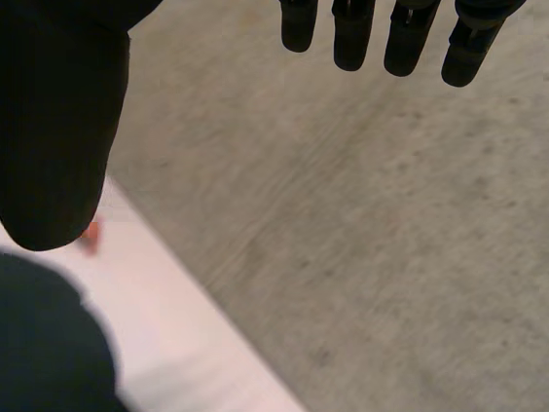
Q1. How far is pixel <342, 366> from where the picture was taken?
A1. Approximately 54.5 cm.

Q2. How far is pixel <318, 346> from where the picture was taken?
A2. Approximately 56.0 cm.

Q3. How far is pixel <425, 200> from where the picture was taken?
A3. Approximately 53.3 cm.

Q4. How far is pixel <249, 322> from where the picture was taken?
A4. Approximately 60.2 cm.

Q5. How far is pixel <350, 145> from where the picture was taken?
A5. Approximately 58.0 cm.

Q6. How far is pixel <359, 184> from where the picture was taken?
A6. Approximately 56.8 cm.

